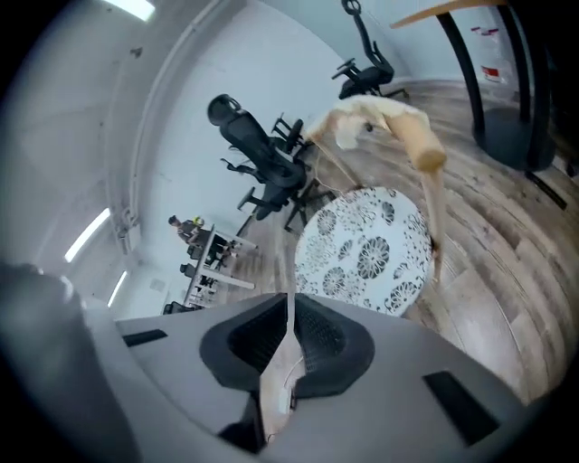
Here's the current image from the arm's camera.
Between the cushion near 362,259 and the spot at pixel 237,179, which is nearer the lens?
cushion near 362,259
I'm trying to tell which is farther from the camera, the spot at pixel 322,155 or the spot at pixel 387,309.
spot at pixel 322,155
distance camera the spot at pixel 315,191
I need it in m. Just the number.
1.49
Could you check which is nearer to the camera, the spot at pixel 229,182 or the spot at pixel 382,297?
spot at pixel 382,297
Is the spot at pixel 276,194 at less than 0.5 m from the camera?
No.
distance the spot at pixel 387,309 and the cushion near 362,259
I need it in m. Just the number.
0.14
